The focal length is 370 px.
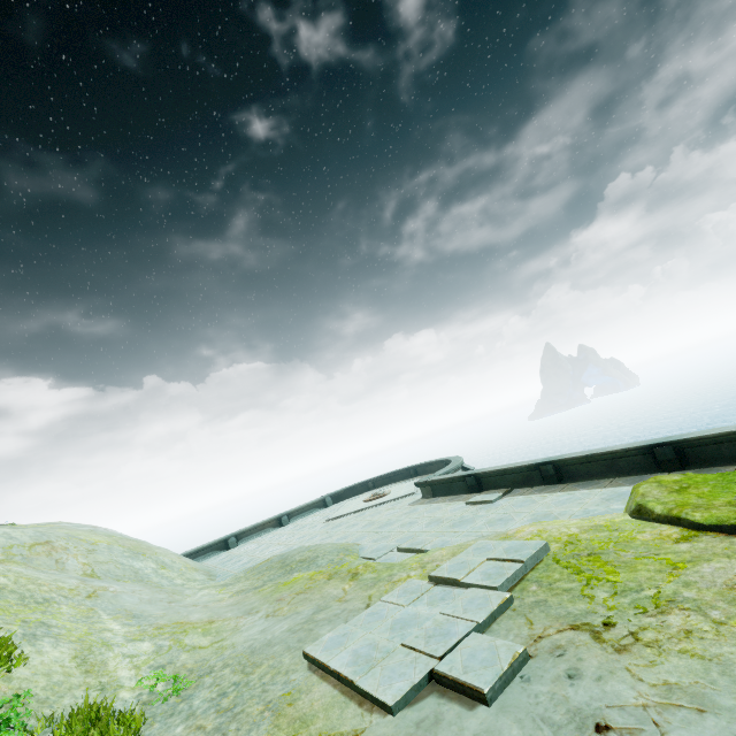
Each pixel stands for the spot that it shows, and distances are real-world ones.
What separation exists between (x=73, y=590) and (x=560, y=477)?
1493 cm

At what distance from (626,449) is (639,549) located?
267 inches

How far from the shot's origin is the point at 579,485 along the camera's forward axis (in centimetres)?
1220

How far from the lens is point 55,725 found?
5125 millimetres

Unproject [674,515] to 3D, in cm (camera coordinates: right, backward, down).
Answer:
(509, -611, 245)

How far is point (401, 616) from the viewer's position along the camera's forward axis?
19.2ft

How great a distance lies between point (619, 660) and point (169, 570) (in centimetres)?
1741

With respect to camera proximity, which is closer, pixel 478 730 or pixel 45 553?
pixel 478 730

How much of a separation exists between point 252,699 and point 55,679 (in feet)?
11.8

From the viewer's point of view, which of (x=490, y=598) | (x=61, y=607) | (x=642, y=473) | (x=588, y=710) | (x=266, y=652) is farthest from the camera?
(x=642, y=473)

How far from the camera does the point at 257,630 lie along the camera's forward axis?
24.8 feet

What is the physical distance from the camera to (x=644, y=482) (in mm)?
7648

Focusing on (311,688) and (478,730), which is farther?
(311,688)

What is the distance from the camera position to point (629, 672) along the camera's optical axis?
3.57 meters

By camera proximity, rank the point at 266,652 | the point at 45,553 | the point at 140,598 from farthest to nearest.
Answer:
the point at 45,553
the point at 140,598
the point at 266,652

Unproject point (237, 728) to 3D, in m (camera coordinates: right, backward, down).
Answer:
(-1.64, -4.62, 4.53)

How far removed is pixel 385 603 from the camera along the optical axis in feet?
21.6

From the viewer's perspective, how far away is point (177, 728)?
16.3ft

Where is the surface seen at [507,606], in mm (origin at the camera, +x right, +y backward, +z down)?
(2019, -5316, 3447)

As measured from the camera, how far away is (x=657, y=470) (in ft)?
35.7

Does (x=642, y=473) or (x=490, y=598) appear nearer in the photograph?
(x=490, y=598)

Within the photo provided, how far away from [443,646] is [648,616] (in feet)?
7.86

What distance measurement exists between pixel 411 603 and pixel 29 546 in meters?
14.8
